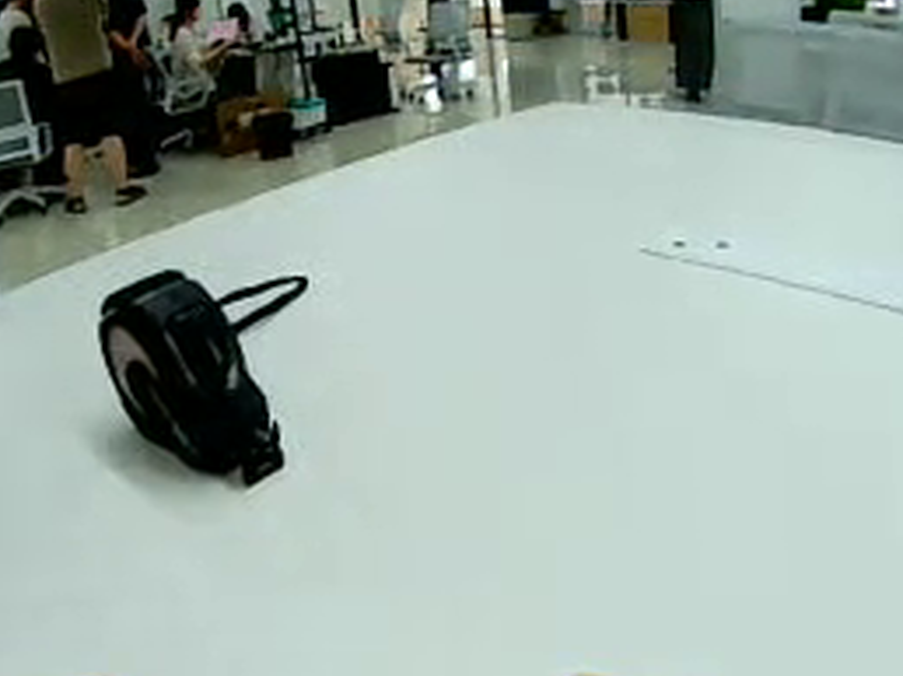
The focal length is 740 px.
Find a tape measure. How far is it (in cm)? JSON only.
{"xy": [183, 369], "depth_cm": 32.6}
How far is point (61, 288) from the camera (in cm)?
62.8
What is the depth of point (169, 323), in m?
0.325
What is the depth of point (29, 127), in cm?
382.1
